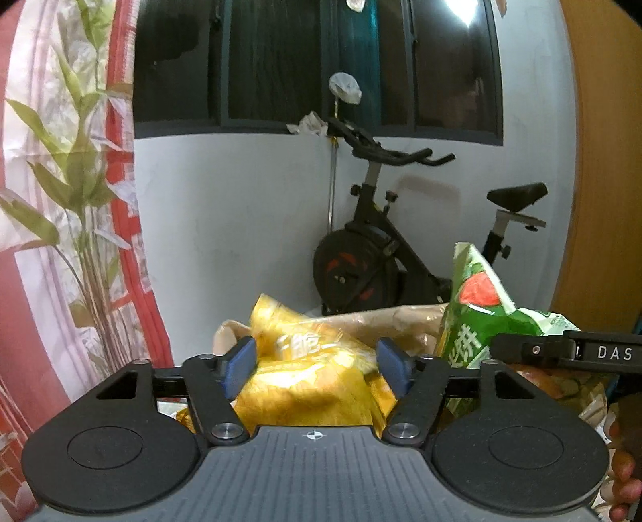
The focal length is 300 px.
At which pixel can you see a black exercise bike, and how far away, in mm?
[381,249], 1232 mm

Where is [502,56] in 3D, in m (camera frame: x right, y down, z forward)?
(0.824, -0.942, 0.856)

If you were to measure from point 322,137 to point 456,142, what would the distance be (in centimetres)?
70.7

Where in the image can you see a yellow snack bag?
[305, 382]

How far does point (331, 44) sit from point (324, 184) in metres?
0.933

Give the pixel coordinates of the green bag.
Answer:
(478, 305)

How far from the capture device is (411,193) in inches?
54.11

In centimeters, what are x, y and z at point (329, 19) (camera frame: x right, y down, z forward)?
(9.1, -157.6, 138.2)

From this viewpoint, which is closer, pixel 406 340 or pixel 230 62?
pixel 406 340

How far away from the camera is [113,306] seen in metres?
0.511

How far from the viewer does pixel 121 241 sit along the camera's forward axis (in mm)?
547

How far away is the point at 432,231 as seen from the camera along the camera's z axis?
53.39 inches

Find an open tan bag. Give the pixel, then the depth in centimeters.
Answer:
[401, 325], 28.9 centimeters

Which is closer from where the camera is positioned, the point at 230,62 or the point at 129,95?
the point at 129,95

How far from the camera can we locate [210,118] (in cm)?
112.8

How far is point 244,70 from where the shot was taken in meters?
1.197

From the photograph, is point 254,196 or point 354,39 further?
point 354,39

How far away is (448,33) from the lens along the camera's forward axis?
41.05 inches

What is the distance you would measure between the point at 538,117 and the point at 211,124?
1384mm

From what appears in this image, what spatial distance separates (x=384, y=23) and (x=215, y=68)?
41.12 inches

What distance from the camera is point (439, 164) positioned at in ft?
3.898
